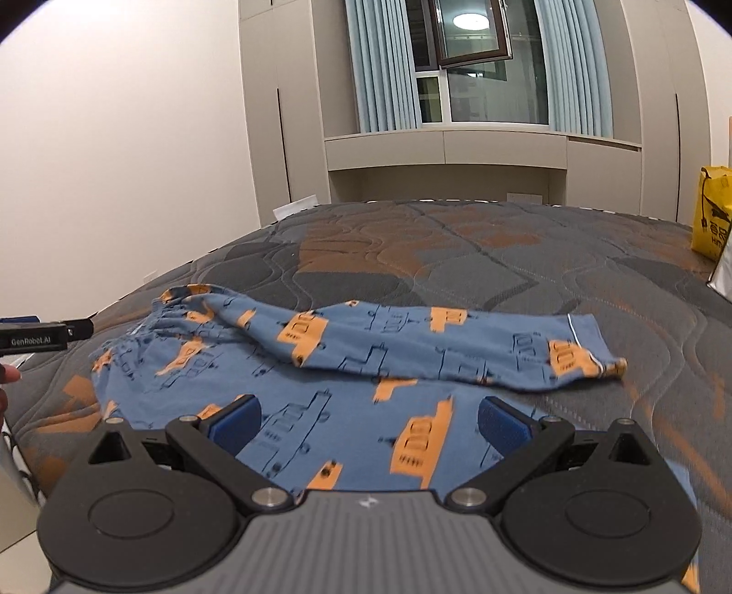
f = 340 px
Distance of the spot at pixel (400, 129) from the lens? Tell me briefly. 201.3 cm, roughly.
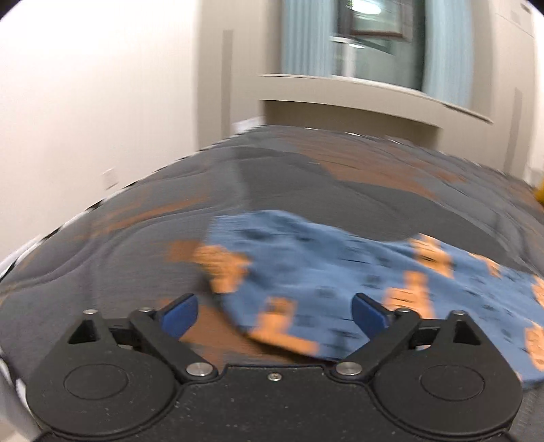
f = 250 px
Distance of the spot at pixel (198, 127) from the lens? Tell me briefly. 186.1 cm, roughly.
